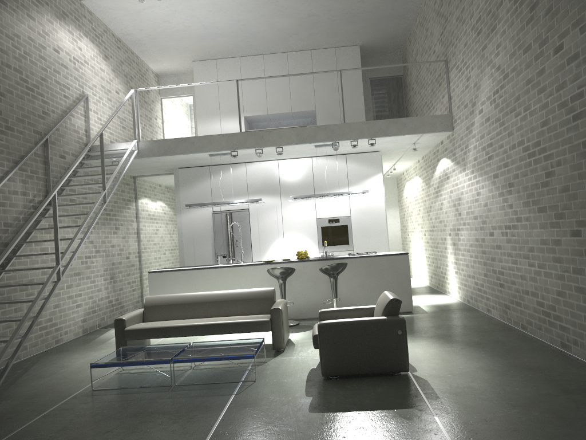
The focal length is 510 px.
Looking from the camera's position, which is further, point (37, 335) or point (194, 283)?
point (194, 283)

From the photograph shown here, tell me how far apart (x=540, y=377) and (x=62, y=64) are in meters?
8.28

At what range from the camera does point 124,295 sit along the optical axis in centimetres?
1031

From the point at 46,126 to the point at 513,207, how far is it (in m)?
6.84

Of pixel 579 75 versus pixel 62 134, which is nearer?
pixel 579 75

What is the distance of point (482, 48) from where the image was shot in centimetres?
697

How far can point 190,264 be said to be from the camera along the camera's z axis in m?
10.5

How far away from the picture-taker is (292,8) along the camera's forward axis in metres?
10.3

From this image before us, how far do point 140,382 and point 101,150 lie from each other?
3.90 meters

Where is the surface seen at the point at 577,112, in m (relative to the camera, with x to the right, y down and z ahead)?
(2.55, -0.96, 4.56)

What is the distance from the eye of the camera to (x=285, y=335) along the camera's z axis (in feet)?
20.6

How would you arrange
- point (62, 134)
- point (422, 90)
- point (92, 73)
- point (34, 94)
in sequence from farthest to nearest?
1. point (422, 90)
2. point (92, 73)
3. point (62, 134)
4. point (34, 94)

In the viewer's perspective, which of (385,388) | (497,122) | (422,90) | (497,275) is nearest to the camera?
(385,388)

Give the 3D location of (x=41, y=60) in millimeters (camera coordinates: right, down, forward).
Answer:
(-3887, -2463, 7844)

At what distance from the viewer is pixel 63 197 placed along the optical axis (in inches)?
310

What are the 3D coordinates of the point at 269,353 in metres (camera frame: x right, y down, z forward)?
(-0.29, 1.60, 6.11)

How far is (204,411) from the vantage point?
4.15 metres

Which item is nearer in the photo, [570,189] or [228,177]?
[570,189]

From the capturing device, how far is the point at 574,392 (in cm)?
394

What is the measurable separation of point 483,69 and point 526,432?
5.16 m

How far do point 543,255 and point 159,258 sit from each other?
8071 millimetres

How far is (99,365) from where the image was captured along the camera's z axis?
5.02m

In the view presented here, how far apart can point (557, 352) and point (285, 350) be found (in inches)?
117
